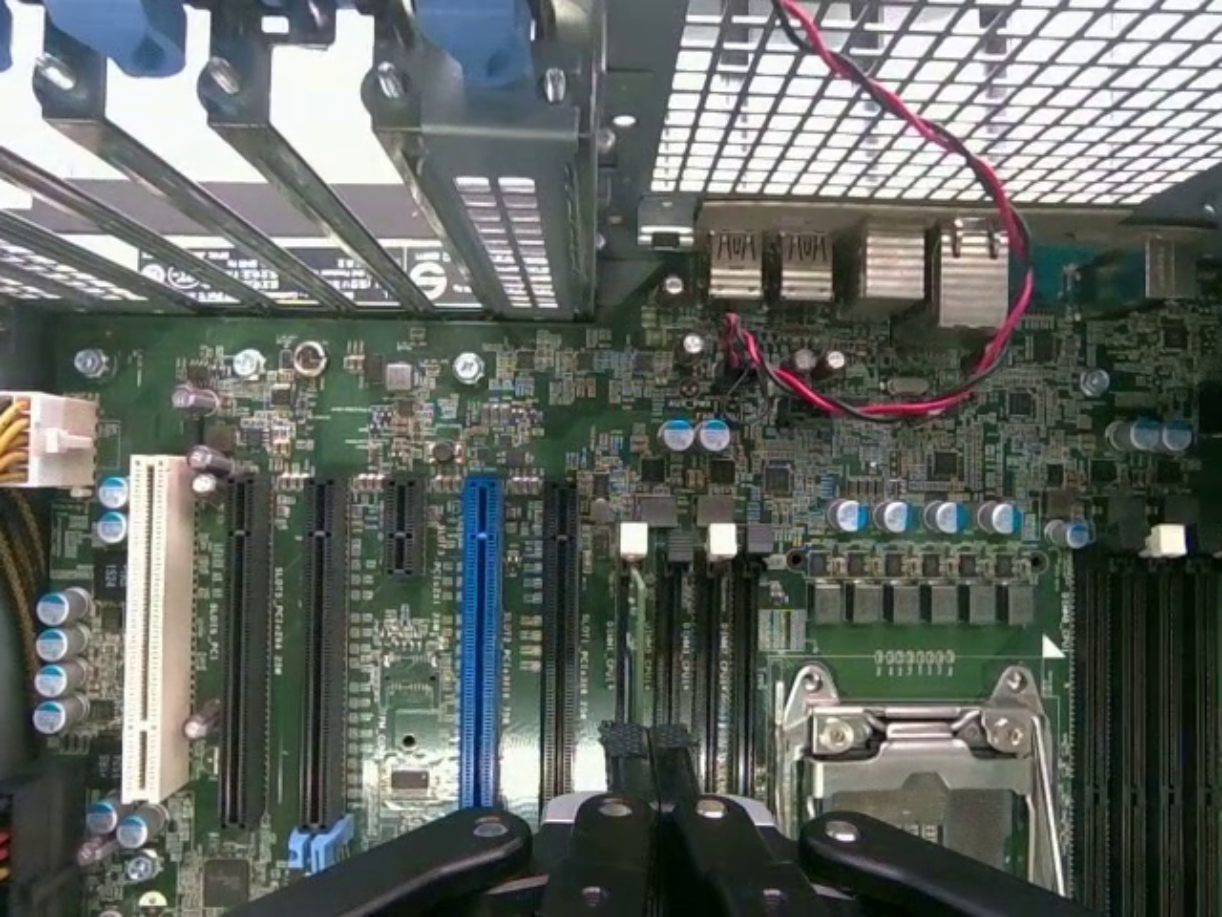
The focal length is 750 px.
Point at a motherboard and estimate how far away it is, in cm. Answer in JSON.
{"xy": [482, 539], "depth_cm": 19.4}
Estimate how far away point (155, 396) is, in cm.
20.0
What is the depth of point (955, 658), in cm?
20.4
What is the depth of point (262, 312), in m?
0.199
